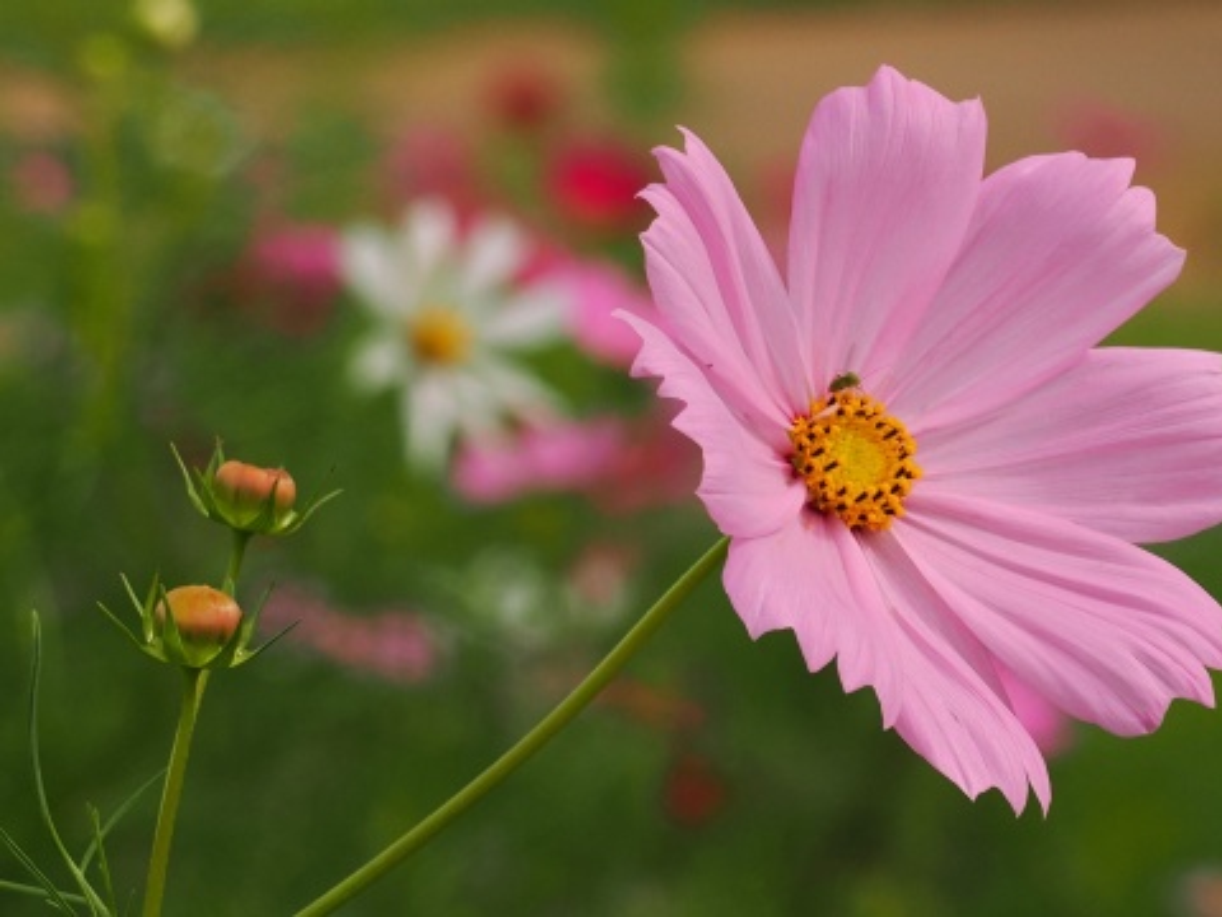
I need the width of the flower disc florets. Answer: 0.015m
In the real world, how wide is the pink cosmos flower at <950, 429>? Answer: 0.069m
